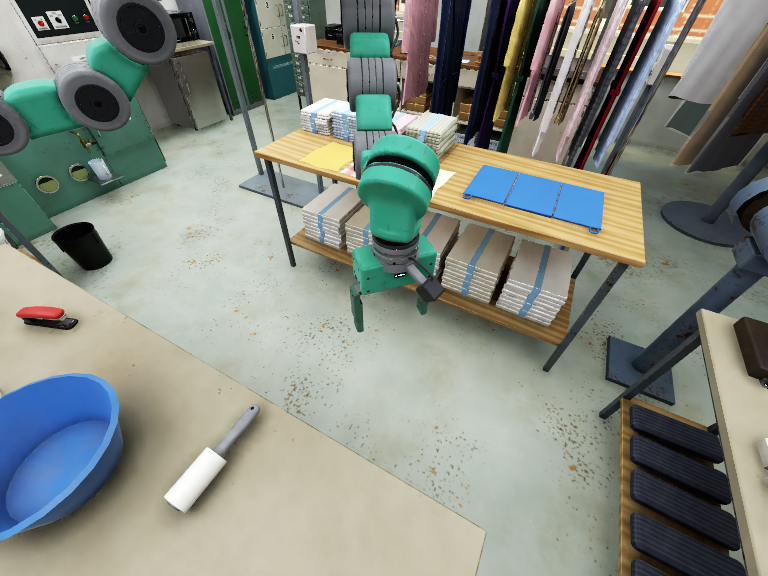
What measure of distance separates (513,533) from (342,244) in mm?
1766

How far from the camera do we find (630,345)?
1.916 metres

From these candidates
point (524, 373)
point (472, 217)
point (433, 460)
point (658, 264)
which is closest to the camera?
point (472, 217)

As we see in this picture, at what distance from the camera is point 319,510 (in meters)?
0.625

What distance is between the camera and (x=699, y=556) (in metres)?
1.048

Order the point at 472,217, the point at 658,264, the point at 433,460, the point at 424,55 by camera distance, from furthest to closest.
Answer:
the point at 658,264, the point at 424,55, the point at 433,460, the point at 472,217

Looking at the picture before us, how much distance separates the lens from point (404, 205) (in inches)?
14.03

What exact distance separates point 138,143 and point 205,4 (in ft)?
6.706

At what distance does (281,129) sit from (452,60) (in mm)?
3020

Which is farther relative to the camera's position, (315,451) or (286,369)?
(286,369)

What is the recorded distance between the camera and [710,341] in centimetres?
102.5

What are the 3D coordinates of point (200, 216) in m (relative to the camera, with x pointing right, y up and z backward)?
(-1.619, 0.631, -2.825)

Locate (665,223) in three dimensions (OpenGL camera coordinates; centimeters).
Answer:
(254.0, 58.2, -288.9)

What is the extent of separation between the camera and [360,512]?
624mm

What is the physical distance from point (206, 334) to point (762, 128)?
147.99 inches

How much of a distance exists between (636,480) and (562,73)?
182.6 cm

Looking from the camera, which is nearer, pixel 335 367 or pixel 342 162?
pixel 342 162

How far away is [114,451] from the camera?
2.113 feet

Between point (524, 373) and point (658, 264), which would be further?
point (658, 264)

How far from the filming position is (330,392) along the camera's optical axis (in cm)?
170.4

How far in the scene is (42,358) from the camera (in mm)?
846

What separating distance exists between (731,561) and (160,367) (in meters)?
1.854

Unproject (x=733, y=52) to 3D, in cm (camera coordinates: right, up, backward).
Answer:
(246.9, 166.4, -226.1)
